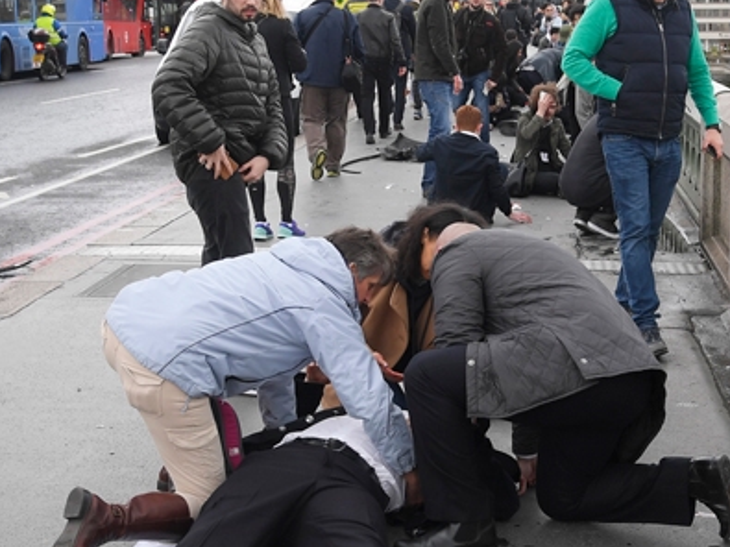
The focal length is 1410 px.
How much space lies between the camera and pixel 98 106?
24435 millimetres

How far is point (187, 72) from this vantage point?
6.53m

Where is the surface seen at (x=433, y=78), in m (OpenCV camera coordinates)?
(0.65, -1.85, 13.30)

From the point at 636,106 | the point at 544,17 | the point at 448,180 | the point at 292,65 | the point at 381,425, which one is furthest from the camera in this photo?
the point at 544,17

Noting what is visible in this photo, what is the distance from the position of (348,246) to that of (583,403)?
861 millimetres

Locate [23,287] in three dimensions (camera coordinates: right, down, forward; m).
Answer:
(-2.07, 0.08, 8.54)

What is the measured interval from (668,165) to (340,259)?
3044 millimetres

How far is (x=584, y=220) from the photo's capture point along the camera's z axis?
10239 mm

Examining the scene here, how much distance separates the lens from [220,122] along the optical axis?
268 inches

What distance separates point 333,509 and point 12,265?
20.4ft

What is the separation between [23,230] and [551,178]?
458 cm

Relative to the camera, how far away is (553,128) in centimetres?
1284

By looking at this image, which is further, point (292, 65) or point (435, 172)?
point (292, 65)

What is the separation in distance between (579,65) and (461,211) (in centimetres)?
230

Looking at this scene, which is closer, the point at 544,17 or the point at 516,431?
the point at 516,431

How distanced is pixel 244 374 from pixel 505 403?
2.59ft

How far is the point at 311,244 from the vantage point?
4.29 metres

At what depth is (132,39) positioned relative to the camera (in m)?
44.2

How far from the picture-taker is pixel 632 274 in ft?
22.1

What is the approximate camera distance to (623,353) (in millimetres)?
3971

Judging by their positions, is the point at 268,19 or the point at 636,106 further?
the point at 268,19

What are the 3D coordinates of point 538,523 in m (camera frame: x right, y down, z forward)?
(0.56, 0.81, 4.55)

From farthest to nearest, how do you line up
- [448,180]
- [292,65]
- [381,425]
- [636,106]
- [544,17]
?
1. [544,17]
2. [292,65]
3. [448,180]
4. [636,106]
5. [381,425]
